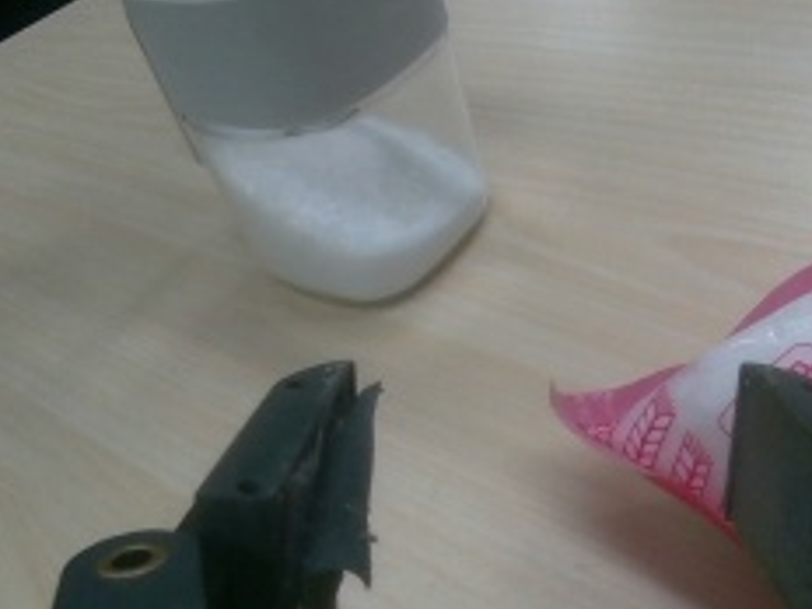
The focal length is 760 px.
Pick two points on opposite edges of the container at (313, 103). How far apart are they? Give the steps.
Physical size: about 8.2 cm
Edge pixels: (187, 140), (457, 79)
Size in the image = sqrt((457 - 187)^2 + (140 - 79)^2) = 277 px
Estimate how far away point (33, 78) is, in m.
0.467
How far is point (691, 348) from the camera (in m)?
0.208
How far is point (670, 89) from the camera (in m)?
0.302
